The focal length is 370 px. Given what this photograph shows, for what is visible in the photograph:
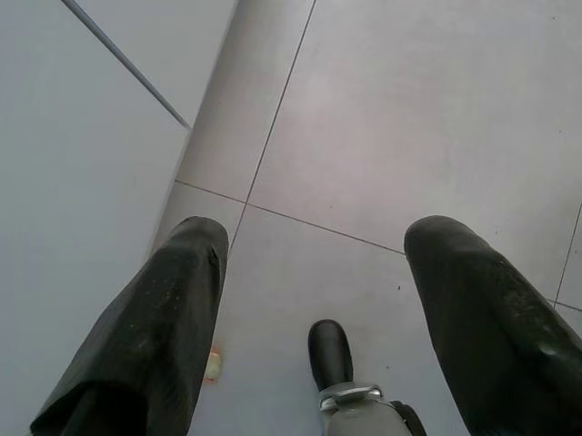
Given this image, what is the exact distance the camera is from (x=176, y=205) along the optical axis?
0.702m

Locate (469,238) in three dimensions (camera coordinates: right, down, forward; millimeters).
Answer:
(40, 5, 85)

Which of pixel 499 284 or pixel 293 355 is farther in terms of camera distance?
pixel 293 355

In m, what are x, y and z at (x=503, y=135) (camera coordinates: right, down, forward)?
(0.379, -0.150, 0.664)

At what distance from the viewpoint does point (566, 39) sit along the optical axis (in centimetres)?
67.2

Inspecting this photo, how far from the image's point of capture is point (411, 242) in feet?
0.336

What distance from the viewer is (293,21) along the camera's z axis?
0.719 meters

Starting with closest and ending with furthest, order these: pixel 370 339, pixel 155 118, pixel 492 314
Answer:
1. pixel 492 314
2. pixel 155 118
3. pixel 370 339

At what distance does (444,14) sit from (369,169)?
0.330 meters

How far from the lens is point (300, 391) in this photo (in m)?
0.651

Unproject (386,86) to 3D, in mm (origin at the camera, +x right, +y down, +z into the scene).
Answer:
(172, -247, 689)

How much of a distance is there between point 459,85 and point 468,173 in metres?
0.165

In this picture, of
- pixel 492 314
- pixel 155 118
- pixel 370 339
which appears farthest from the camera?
pixel 370 339

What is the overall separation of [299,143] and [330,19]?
25.5 centimetres

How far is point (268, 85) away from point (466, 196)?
0.422 meters

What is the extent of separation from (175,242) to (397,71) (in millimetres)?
707

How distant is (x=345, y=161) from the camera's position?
2.247ft

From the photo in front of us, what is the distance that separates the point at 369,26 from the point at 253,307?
0.576m

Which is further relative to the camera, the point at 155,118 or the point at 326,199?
the point at 326,199

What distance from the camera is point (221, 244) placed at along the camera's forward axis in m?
0.096

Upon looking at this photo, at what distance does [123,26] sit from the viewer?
15.78 inches

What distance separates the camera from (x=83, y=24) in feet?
1.140

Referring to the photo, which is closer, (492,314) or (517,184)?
(492,314)
